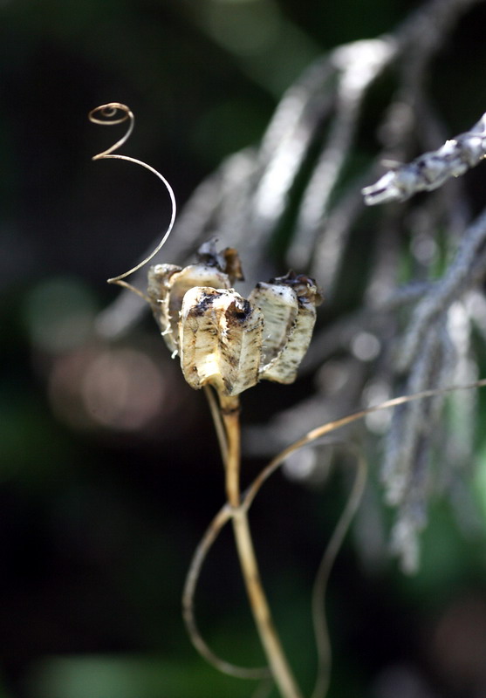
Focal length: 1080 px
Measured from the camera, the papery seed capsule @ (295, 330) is 138 millimeters away.
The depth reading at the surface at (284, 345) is 140 millimeters.
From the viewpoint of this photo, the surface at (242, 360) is 134 millimeters away.
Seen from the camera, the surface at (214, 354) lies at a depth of 138 millimeters.
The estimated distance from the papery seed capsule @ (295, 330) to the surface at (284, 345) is 3 millimeters.
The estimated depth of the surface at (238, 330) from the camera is 131 millimeters.
